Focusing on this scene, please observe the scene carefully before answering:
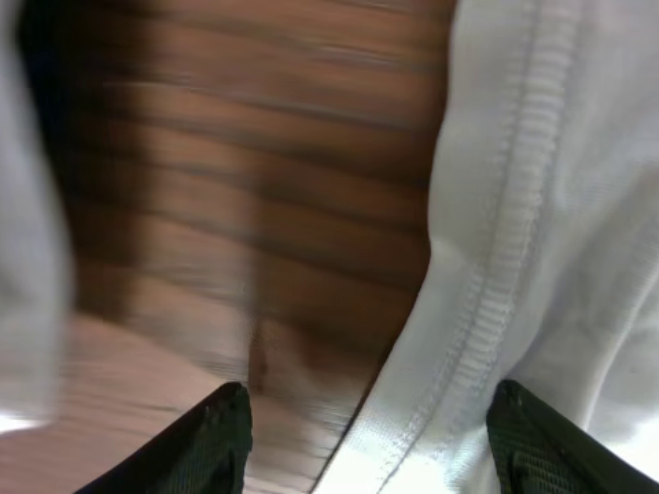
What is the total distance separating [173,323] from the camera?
0.105 m

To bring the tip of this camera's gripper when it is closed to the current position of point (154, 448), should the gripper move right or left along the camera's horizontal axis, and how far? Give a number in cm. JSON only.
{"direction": "left", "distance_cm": 3.3}

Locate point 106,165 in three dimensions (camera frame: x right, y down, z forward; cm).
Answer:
(-4.9, -1.8, 10.3)

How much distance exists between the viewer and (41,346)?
0.085 meters

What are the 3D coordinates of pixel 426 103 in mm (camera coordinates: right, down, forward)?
(20, -29, 89)

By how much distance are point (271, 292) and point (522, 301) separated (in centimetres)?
5.4

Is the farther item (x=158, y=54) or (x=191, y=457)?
(x=158, y=54)

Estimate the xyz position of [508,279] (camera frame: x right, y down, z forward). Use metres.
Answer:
(0.037, 0.007, 0.090)

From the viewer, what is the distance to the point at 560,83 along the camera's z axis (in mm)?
84

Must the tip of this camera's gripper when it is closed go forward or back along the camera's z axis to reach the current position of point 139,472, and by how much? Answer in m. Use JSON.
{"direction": "back", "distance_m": 0.034}

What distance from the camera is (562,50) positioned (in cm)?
8.4

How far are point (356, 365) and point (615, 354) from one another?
55 mm

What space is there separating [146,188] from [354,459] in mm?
77

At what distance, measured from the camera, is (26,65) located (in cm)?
10.3

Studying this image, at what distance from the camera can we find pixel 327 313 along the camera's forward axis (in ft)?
0.324

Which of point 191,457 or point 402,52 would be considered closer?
point 191,457

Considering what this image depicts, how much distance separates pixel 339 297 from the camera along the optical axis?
0.321 ft

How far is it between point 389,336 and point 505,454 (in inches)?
1.28

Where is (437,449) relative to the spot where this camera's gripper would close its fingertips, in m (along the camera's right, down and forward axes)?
(0.016, 0.012, 0.003)

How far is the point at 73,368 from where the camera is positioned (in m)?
0.111

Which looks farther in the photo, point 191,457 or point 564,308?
point 564,308

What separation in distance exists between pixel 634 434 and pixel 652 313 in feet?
0.089

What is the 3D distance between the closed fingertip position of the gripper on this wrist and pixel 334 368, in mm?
11

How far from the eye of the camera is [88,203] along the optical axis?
105 mm

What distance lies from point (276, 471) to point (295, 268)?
0.049 m
